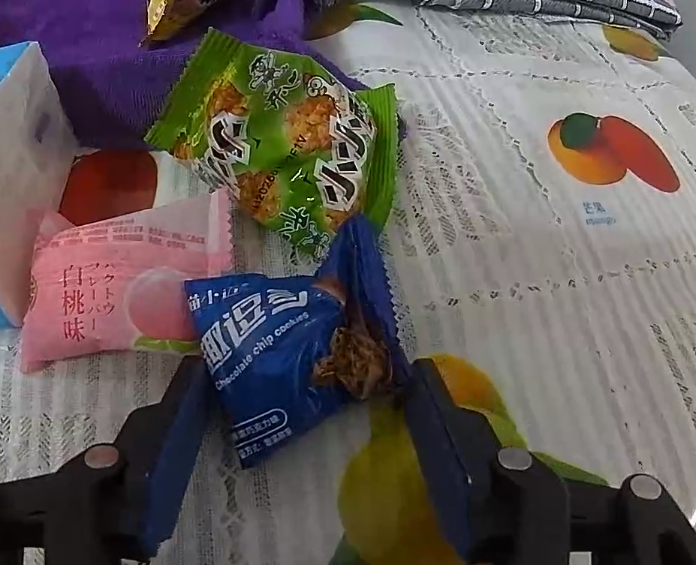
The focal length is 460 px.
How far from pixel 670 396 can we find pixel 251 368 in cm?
13.7

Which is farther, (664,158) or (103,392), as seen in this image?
(664,158)

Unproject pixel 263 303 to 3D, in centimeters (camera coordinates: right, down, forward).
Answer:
(-2.1, 0.5, 11.3)

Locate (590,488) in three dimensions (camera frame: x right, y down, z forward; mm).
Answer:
(47, 40, 75)

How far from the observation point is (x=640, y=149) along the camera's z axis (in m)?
0.19

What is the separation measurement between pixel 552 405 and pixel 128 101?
0.585 ft

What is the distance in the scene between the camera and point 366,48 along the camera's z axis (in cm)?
21.1

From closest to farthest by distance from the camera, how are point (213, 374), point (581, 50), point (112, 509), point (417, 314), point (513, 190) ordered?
point (112, 509) → point (213, 374) → point (417, 314) → point (513, 190) → point (581, 50)

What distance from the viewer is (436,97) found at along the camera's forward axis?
195 mm

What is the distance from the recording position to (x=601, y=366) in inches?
5.24

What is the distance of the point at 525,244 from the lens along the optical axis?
155 mm

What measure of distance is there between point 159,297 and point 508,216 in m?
0.12

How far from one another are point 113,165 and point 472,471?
0.532ft

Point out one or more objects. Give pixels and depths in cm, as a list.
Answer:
- blue cookie pack [291, 349]: 11.0 cm
- pink pack [103, 297]: 11.0 cm

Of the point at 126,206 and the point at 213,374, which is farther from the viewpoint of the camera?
the point at 126,206

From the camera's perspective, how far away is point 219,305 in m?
0.11

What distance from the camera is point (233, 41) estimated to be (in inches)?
3.91

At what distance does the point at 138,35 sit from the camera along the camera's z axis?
0.678 feet
